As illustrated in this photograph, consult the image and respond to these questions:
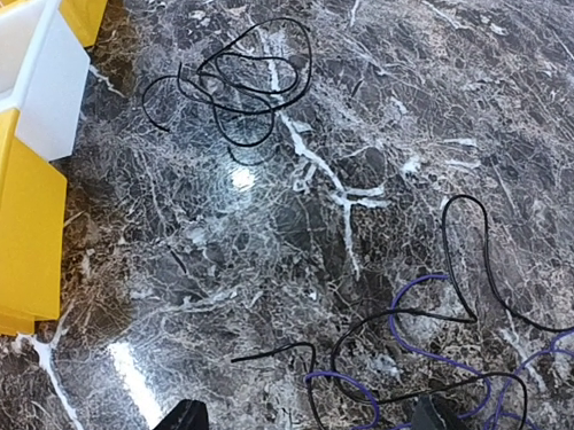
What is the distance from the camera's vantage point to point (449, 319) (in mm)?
198

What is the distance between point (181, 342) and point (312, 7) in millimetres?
271

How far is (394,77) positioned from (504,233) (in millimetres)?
132

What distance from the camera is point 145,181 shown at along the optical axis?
0.25 metres

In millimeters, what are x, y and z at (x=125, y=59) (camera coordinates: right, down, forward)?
(-138, -132, 297)

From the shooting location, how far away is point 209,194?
241 millimetres

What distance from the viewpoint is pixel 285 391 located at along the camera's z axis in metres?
0.20

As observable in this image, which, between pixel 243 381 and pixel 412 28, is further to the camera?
pixel 412 28

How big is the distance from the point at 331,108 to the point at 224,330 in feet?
0.51

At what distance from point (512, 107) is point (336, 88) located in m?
0.13

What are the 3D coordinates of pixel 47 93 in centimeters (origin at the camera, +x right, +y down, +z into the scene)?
(-16.7, -8.4, 23.1)

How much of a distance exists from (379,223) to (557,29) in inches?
10.32

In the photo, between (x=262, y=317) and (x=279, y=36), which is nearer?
(x=262, y=317)

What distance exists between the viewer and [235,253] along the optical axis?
0.23 meters

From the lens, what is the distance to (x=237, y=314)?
0.21m

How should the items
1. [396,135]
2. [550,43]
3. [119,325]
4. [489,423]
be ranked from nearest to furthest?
[489,423], [119,325], [396,135], [550,43]

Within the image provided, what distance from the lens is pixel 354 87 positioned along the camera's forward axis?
26.0 cm

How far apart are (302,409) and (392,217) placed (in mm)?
120

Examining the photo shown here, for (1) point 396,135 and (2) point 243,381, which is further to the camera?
(1) point 396,135

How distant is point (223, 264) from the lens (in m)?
0.22

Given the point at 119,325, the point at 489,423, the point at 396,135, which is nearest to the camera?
the point at 489,423

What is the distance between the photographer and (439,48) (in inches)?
10.55

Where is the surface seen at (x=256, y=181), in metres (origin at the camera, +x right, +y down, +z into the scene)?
(-0.019, -0.020, 0.241)
